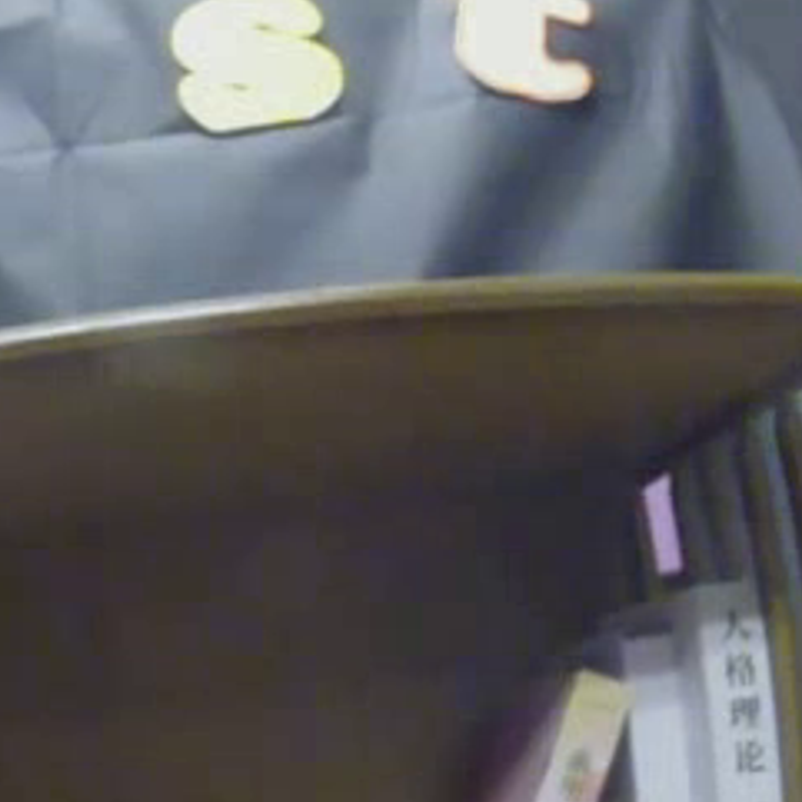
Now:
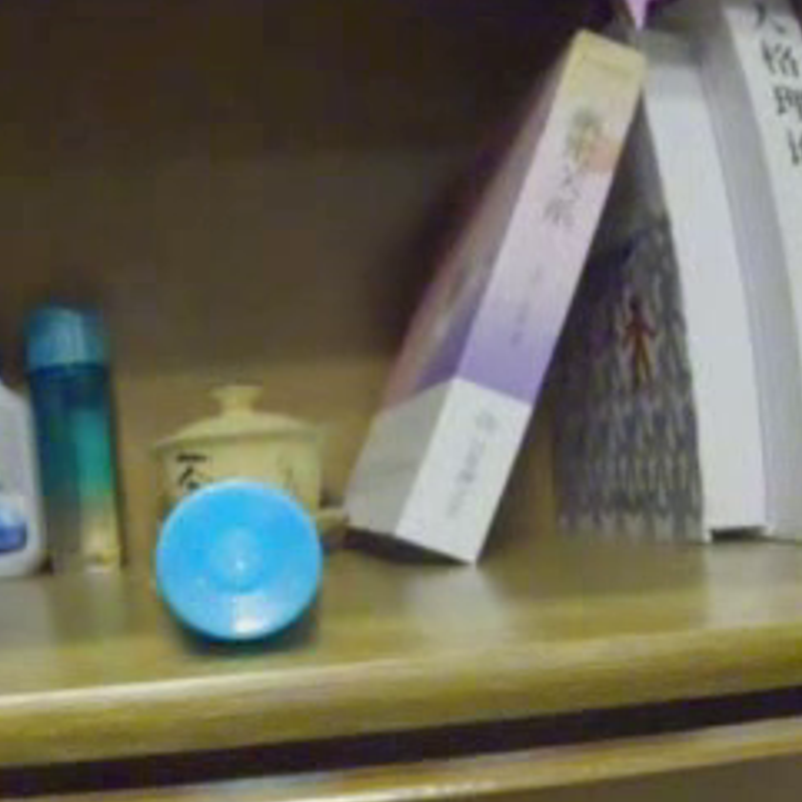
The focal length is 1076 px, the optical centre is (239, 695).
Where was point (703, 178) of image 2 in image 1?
[672, 771]
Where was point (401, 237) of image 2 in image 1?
[451, 758]
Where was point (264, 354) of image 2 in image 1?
out of view
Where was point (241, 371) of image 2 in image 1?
out of view
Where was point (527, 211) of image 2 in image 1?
out of view
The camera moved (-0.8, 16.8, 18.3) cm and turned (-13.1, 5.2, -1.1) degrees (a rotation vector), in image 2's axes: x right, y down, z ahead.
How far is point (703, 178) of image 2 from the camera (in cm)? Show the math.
Same point in image 1: (672, 771)
Lens distortion: too large to triangulate
Estimated depth ≈ 34.8 cm
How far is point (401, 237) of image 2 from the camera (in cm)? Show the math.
Same point in image 1: (451, 758)
Lens distortion: too large to triangulate
Estimated depth ≈ 51.9 cm
